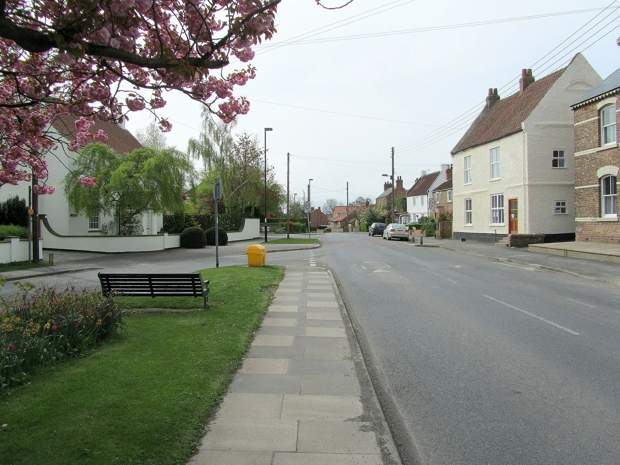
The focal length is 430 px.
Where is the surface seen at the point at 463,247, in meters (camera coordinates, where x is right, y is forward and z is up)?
(9.12, 25.50, -0.87)

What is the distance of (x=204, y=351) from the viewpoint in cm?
556

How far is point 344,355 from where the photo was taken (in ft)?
19.3

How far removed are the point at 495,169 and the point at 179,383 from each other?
28029 mm

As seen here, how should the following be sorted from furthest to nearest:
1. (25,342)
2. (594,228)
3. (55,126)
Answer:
1. (594,228)
2. (55,126)
3. (25,342)

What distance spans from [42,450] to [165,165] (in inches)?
848

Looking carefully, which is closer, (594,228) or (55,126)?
(55,126)

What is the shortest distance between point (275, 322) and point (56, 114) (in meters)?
4.79

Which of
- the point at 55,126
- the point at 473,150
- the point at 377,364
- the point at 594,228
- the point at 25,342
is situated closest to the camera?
the point at 25,342

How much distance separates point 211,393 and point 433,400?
90.8 inches

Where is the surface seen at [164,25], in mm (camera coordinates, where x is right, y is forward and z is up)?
(-1666, 4902, 2369)

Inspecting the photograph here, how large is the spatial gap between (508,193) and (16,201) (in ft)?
93.1

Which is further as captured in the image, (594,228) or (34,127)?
(594,228)

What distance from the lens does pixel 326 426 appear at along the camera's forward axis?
3.82 meters

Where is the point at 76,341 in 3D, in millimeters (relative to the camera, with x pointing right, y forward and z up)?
(-2984, 5469, -1394)

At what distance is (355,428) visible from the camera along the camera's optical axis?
380cm

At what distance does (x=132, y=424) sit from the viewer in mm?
3578

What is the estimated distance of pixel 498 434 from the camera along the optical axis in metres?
3.74

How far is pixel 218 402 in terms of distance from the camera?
421 cm

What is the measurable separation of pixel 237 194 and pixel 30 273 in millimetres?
28627

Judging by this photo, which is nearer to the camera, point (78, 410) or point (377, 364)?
point (78, 410)

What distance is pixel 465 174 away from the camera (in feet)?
107

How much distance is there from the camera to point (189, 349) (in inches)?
220
